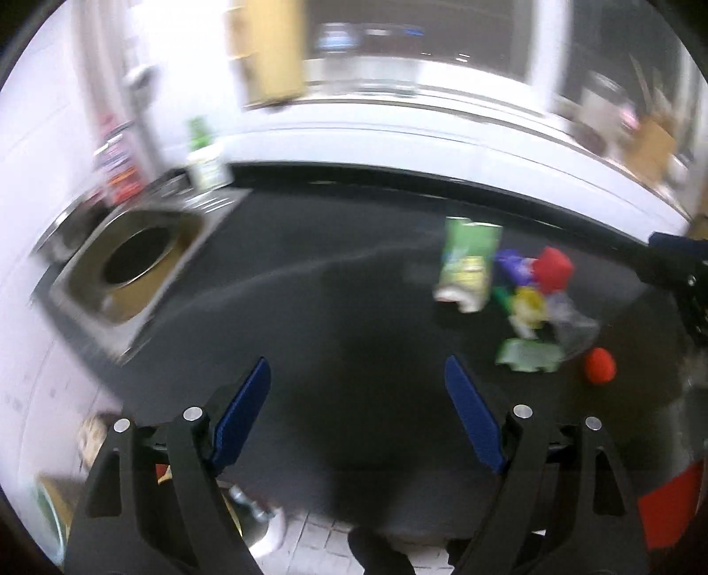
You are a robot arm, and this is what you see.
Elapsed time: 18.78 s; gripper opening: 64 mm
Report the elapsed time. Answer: The elapsed time is 18.78 s.
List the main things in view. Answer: In view are a dark countertop, a metal sink, a white bottle with a green top, a green package, some red, yellow and purple items, a window with jars on its sill, and two gripper fingers.
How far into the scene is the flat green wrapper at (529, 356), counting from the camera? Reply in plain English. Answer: Roughly 25.6 centimeters from the viewpoint.
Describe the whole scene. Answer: A dark countertop runs along white tiled walls beneath a window, with a metal sink on the left. A group of colorful items, including green packaging and red objects, sits on the right side of the counter. Two dark gripper fingers with blue pads reach in from the bottom of the view.
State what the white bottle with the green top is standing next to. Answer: The white bottle with the green top is standing next to the metal sink.
